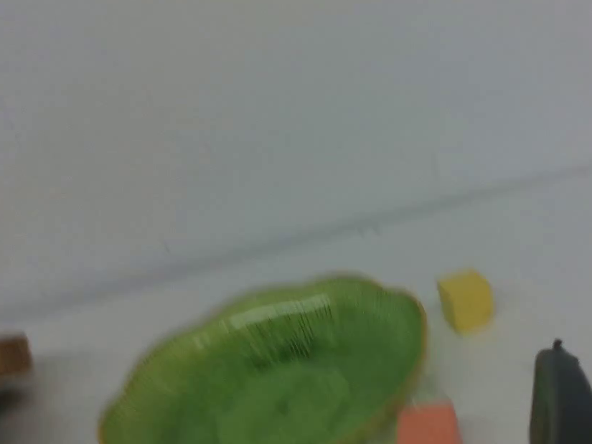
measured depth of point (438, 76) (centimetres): 75
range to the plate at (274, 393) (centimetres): 53
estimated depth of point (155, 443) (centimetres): 49
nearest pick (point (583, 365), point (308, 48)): point (583, 365)
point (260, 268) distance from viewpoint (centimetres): 79
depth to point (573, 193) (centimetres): 75
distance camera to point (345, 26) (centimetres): 72
